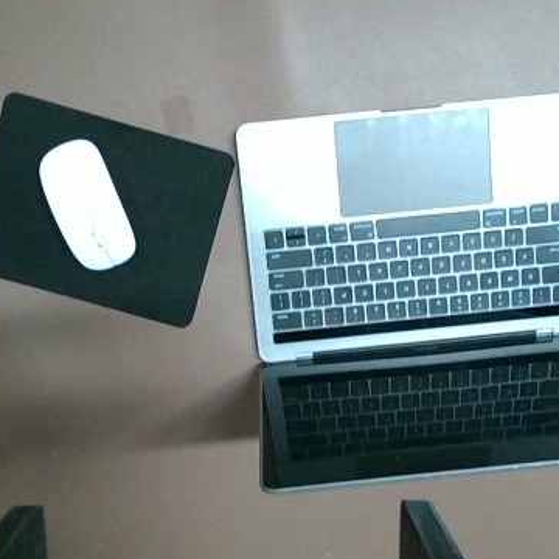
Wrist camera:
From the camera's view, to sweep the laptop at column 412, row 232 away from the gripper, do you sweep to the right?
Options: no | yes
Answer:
yes
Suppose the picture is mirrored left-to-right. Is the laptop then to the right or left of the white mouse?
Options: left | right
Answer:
left
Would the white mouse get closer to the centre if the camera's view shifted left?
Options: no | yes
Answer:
yes
